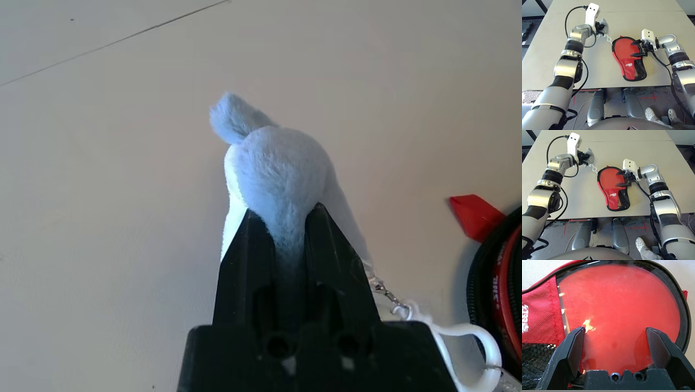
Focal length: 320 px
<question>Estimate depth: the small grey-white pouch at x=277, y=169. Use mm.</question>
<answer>104 millimetres</answer>
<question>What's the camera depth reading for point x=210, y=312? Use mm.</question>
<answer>170 millimetres</answer>
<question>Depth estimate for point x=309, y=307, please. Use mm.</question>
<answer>87 millimetres</answer>
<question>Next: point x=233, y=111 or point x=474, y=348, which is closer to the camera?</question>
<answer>Point x=233, y=111</answer>
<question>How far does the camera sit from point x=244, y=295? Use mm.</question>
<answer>74 millimetres</answer>
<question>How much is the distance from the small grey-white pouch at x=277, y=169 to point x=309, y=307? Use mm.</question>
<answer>44 millimetres</answer>
